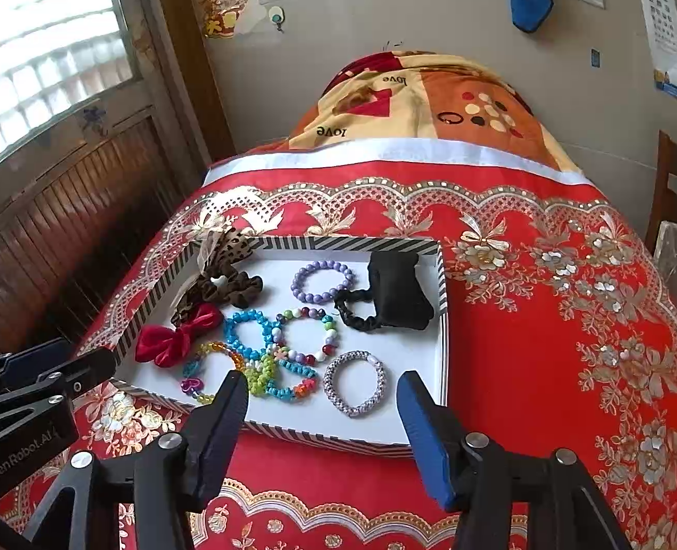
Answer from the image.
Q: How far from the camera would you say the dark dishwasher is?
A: I can't tell, because I don't see any dark dishwasher.
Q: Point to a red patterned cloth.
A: 573,344
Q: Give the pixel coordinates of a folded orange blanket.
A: 423,102
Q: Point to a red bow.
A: 176,334
